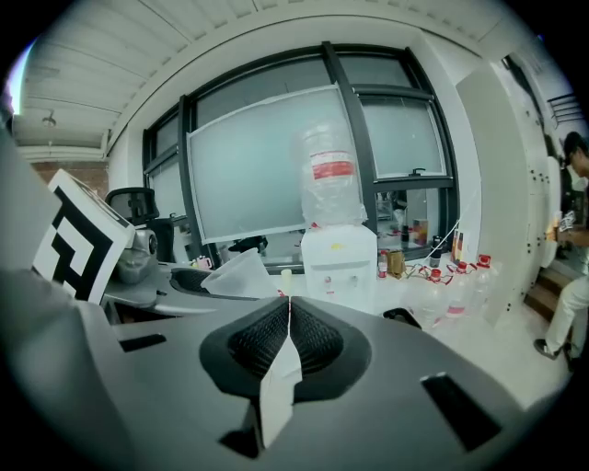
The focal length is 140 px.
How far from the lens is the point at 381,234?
136.6 centimetres

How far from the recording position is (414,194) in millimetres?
1205

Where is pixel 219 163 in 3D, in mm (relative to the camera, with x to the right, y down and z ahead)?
(-720, -660, 1176)

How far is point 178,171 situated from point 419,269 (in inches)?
95.59

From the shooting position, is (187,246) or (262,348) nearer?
(262,348)

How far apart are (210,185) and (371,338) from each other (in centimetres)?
156.5

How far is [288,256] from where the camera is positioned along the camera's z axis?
144.9cm

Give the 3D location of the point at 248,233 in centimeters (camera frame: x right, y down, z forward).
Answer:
(-43.3, 1.8, 127.5)

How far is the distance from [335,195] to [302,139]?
0.862ft

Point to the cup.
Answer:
(241, 273)

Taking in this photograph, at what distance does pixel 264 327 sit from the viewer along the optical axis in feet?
0.243

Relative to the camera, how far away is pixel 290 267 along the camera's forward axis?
4.156 ft

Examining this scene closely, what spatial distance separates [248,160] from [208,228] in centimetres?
82.5

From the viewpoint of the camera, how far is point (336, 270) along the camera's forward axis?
559mm

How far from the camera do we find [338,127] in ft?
1.524

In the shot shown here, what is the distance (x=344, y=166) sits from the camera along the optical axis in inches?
19.39

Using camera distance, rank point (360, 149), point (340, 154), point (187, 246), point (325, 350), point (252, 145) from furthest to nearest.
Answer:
point (187, 246) → point (252, 145) → point (360, 149) → point (340, 154) → point (325, 350)

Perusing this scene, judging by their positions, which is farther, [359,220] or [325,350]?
[359,220]
